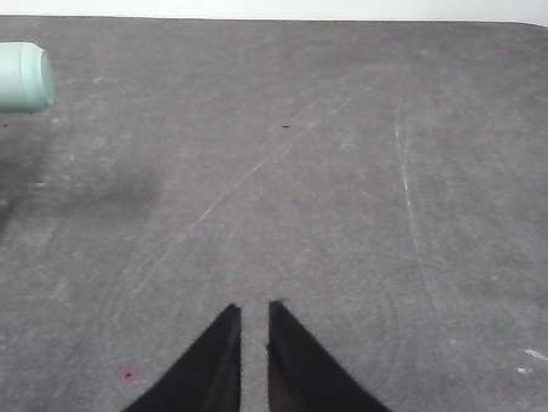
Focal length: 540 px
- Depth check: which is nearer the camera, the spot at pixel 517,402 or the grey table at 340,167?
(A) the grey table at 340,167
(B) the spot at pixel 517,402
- B
